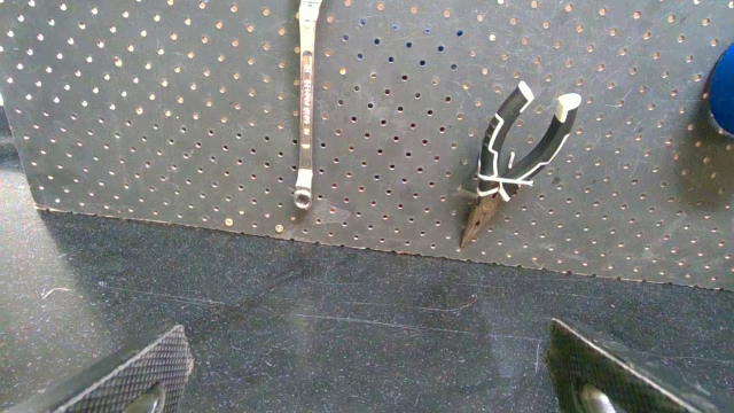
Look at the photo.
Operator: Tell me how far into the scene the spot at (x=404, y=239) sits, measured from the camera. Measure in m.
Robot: 0.376 m
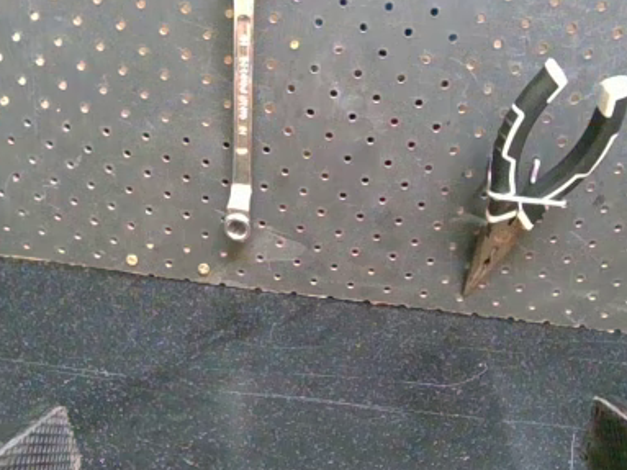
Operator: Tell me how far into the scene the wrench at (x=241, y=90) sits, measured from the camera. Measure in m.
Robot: 0.311 m
